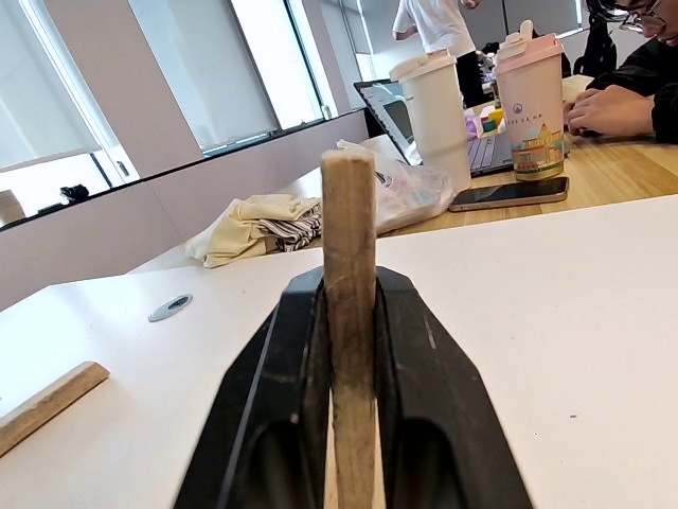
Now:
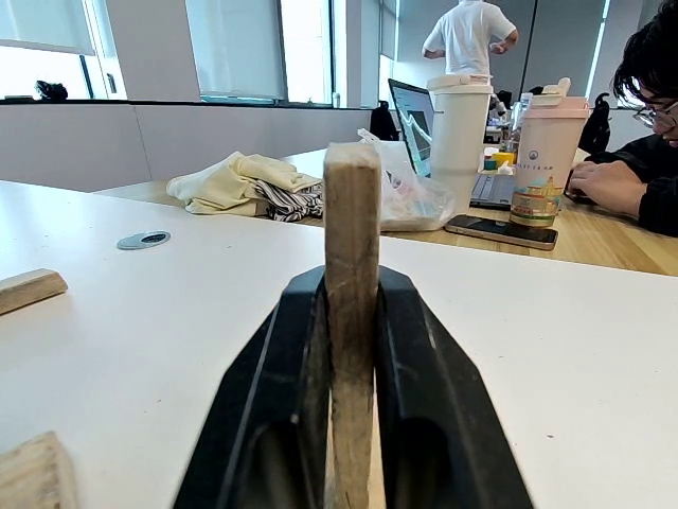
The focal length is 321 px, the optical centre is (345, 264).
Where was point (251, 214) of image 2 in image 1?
[263, 252]
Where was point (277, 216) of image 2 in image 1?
[286, 247]
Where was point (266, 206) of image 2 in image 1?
[274, 240]
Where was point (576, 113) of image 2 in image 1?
[549, 52]
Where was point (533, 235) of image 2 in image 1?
[545, 188]
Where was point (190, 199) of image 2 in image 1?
[204, 256]
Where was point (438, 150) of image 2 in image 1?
[419, 135]
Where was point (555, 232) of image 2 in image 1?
[566, 179]
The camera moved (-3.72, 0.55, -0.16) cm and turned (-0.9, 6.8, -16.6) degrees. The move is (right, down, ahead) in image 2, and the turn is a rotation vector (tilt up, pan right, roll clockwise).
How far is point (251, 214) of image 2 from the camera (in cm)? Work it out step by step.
Same point in image 1: (263, 252)
Lens distortion: small
Corrected for the turn = (263, 252) rotated by (0.9, -6.8, 16.6) degrees = (229, 217)
Parallax in x = 229 - 251 = -22 px
Pixels from centre = 229 - 345 = -116 px
Depth = (focal length × move right - pixels from centre × move ahead) / parallax = (321 × (-3.72) - (-116) × (-0.16)) / (-22) = (-1194.12 - 18.56) / (-22) = -1212.68 / (-22) = 55.1 cm
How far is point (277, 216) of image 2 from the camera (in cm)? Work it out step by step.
Same point in image 1: (286, 247)
Lens distortion: small
Corrected for the turn = (286, 247) rotated by (0.9, -6.8, 16.6) degrees = (254, 219)
Parallax in x = 254 - 277 = -23 px
Pixels from centre = 254 - 345 = -91 px
Depth = (focal length × move right - pixels from centre × move ahead) / parallax = (321 × (-3.72) - (-91) × (-0.16)) / (-23) = (-1194.12 - 14.56) / (-23) = -1208.68 / (-23) = 52.6 cm
